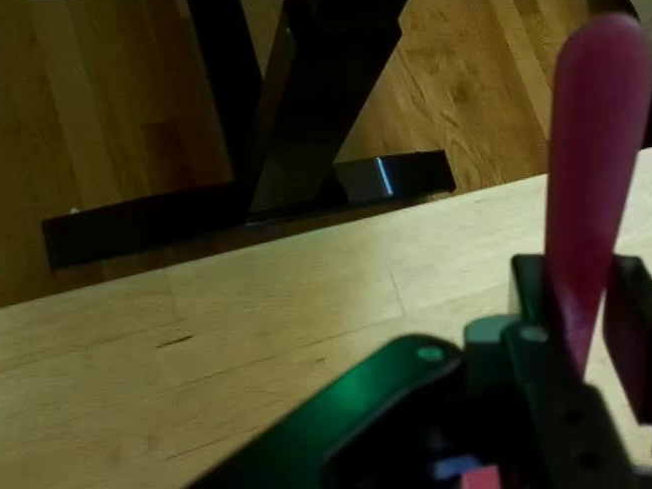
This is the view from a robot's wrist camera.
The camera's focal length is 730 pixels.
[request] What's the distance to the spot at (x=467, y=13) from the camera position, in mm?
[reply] 1433 mm
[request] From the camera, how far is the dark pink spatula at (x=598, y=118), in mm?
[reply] 130 mm
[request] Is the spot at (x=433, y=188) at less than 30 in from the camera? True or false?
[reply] False
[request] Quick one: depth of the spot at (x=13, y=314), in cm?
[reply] 27.6 cm
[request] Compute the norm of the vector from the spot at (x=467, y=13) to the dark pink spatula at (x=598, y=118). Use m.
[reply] 1.396 m
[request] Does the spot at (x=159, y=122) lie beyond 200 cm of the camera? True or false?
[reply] False
